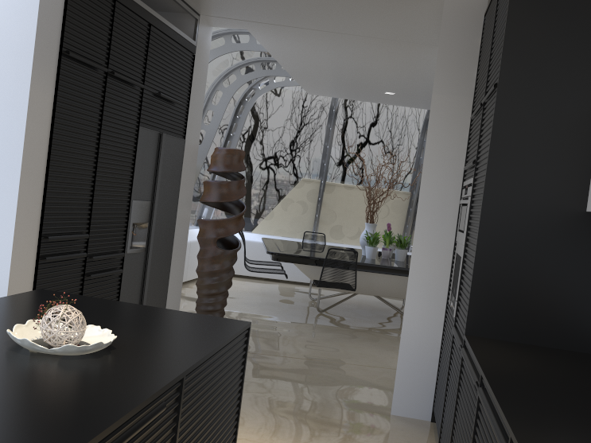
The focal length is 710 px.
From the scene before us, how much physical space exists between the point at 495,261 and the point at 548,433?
60.5 inches

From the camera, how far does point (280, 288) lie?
35.6 ft

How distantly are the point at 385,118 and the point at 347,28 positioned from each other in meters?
5.48

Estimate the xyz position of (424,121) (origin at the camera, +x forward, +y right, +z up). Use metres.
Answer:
(11.41, 2.07, 1.61)

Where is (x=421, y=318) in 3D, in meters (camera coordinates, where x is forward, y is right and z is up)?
(4.90, 0.86, -0.67)

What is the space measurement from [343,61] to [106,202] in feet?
11.8

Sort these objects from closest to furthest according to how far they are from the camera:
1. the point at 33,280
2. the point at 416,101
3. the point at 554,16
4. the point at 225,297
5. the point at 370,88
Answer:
the point at 554,16 → the point at 33,280 → the point at 225,297 → the point at 370,88 → the point at 416,101

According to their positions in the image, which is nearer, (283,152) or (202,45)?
(202,45)

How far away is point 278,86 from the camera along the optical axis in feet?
34.7

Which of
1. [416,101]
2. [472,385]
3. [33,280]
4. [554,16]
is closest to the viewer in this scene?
[472,385]

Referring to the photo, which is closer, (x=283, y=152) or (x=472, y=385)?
(x=472, y=385)

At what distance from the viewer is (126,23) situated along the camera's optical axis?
474 cm

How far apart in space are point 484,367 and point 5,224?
2554mm

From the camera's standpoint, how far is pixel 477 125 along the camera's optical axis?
432 cm

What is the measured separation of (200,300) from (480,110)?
149 inches

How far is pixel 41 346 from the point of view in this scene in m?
2.09

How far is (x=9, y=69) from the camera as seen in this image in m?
3.73

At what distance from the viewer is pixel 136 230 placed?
5511 mm

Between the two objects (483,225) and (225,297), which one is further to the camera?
(225,297)

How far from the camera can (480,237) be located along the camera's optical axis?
136 inches

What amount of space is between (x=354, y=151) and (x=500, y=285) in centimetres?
829

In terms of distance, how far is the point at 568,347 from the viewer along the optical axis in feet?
11.2

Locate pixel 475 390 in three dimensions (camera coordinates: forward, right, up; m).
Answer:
(2.88, 0.72, -0.68)
